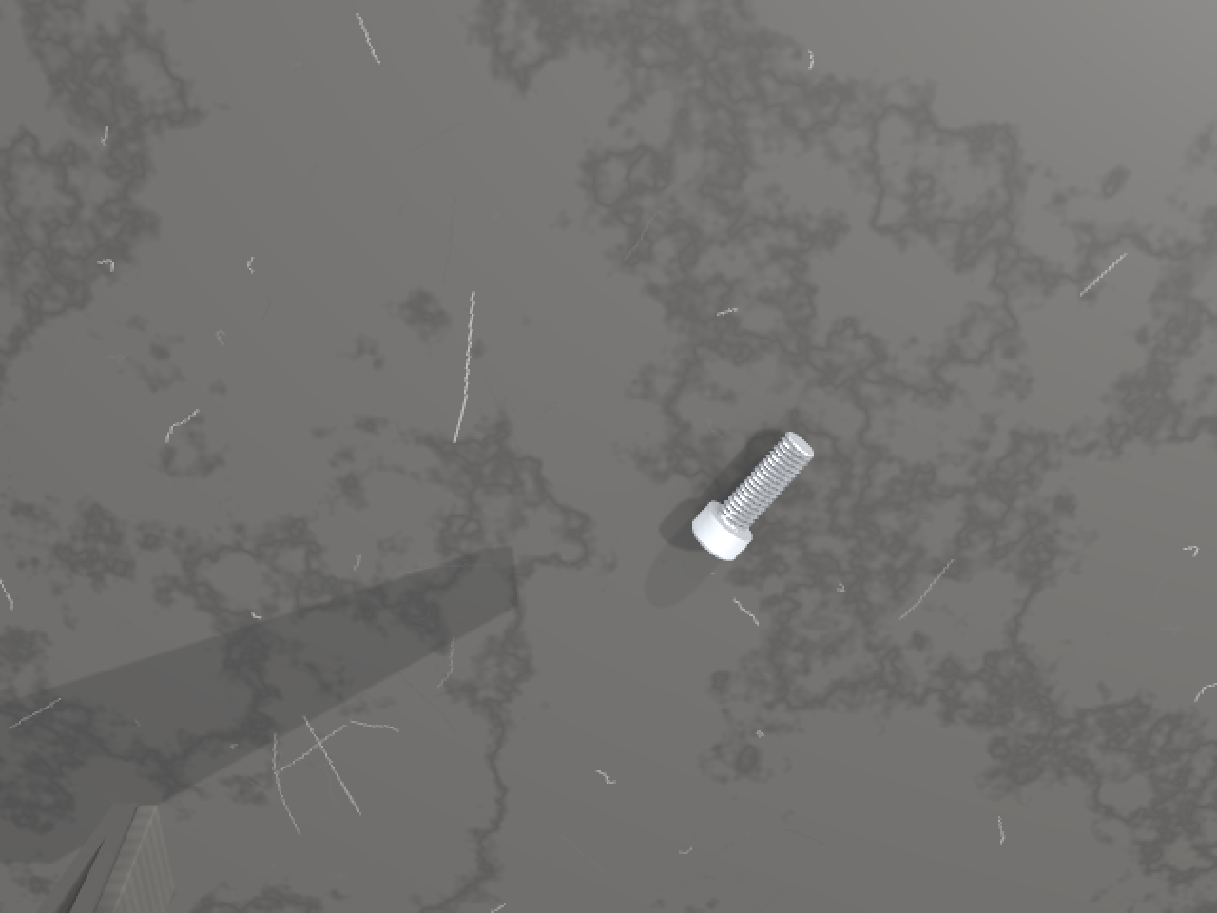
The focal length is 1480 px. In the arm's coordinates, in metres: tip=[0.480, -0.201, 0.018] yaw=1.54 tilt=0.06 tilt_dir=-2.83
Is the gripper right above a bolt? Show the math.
Bolt: at (750, 499)
Going straight down, the gripper lands at: (684, 416)
Error right in the image ≈ 0.010 m
Error up in the image ≈ -0.013 m
Image right, in the arm's axes = (cos(yaw), sin(yaw)) = (cos(1.54), sin(1.54)) = (0.031, 1.000)
Image up, in the arm's axes = (-sin(yaw), cos(yaw)) = (-1.000, 0.031)
Move = error right * image right + error up * image up = 0.010 * (0.031, 1.000) + (-0.013) * (-1.000, 0.031) = (0.013, 0.010) m
New position = tip + move = (0.480, -0.201) + (0.013, 0.010) = (0.493, -0.191) m
Length of the move = sqrt(0.013^2 + 0.010^2) = 0.016 m
Lined up (within 0.02 m)? 0.016 < 0.02, so yes
